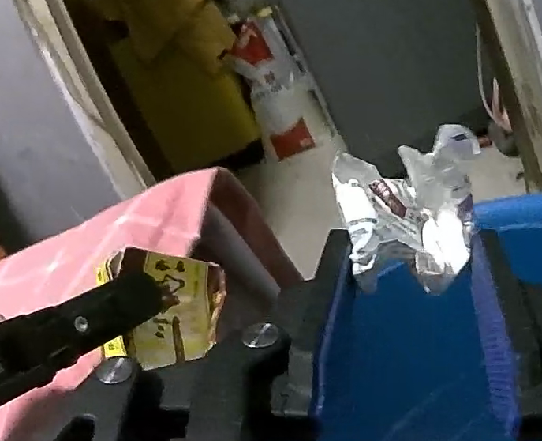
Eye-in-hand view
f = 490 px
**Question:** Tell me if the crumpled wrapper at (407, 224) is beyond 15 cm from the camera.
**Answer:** no

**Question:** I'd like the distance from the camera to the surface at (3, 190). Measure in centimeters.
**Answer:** 83.7 cm from the camera.

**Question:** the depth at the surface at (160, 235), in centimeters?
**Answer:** The camera is 33.2 cm from the surface at (160, 235).

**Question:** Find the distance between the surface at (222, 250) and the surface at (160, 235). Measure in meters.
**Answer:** approx 0.085 m

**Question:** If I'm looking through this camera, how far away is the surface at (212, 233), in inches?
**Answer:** Depth: 15.3 in.

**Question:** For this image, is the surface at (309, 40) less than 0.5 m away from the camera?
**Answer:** no

